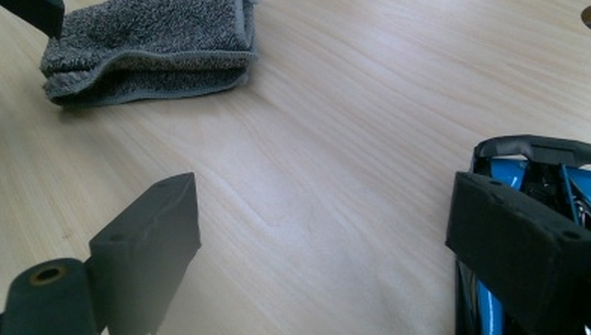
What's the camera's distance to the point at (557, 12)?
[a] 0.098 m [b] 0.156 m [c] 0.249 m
[c] 0.249 m
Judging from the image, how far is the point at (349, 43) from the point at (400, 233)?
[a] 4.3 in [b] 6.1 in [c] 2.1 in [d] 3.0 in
[b] 6.1 in
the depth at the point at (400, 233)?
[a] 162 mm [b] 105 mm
[a] 162 mm
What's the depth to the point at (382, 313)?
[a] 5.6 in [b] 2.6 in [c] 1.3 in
[a] 5.6 in
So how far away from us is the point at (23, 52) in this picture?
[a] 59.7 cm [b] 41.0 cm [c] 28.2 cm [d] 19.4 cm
[c] 28.2 cm
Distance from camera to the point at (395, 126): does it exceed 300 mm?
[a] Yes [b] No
[b] No
